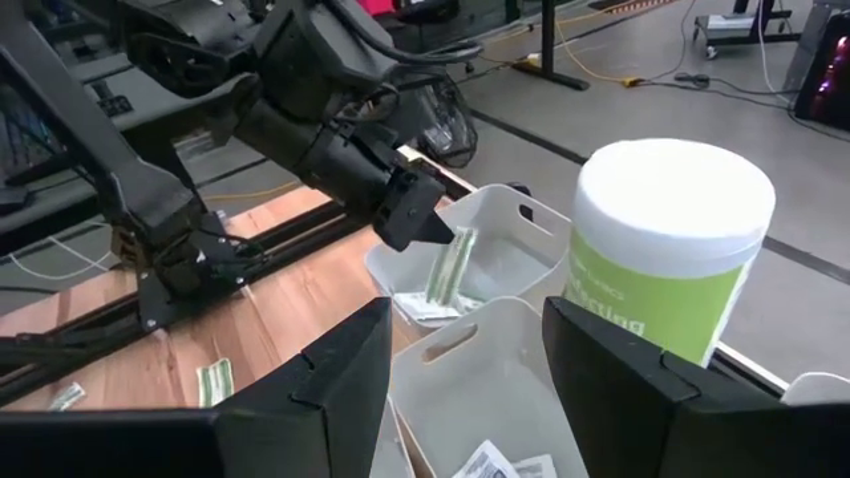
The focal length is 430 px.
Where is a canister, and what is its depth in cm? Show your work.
Location: (671, 252)
Opposite edges: (576, 196), (747, 273)
Apparent size = sqrt((747 - 576)**2 + (273 - 196)**2) = 188 px
Actual size ~ 10.3 cm
Depth = focal length * actual size / apparent size = 430 * 10.3 / 188 = 23.6 cm
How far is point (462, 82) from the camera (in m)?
3.30
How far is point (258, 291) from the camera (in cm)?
55.0
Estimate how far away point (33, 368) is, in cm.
48.0
